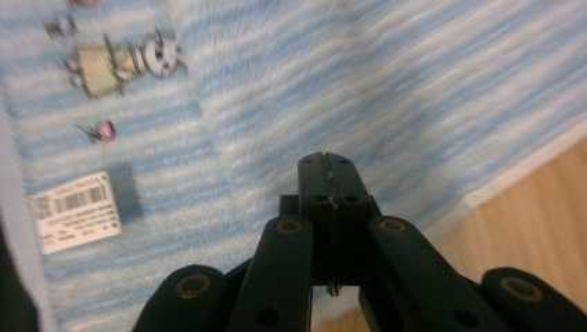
breadth of the white barcode label	34 millimeters
the white barcode label depth estimate	132 millimeters
the towel depth estimate	142 millimeters
Euclidean distance the white barcode label located at x=74, y=210 to the towel located at x=416, y=83	166 millimeters
